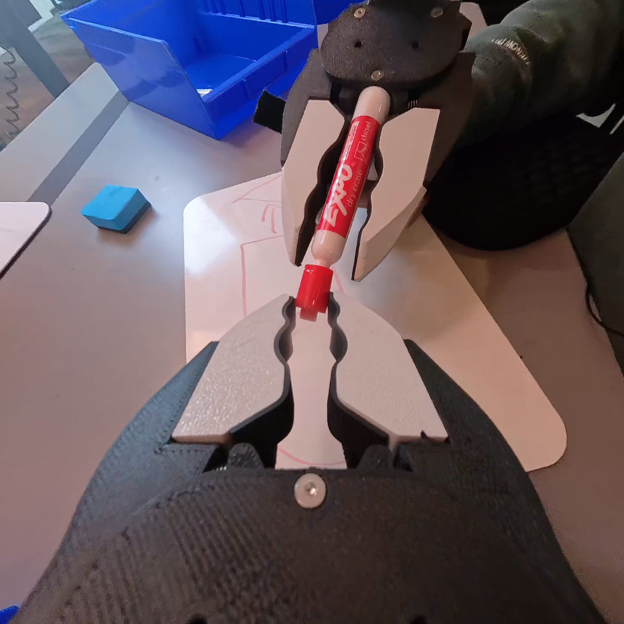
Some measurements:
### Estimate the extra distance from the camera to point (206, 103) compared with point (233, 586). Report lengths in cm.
26.3 cm

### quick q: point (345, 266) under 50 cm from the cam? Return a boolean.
True

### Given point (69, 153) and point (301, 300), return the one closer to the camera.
Point (301, 300)

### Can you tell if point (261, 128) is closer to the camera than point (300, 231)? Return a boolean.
False

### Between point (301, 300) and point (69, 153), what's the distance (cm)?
50.3 cm

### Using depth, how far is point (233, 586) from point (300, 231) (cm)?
13.2 cm

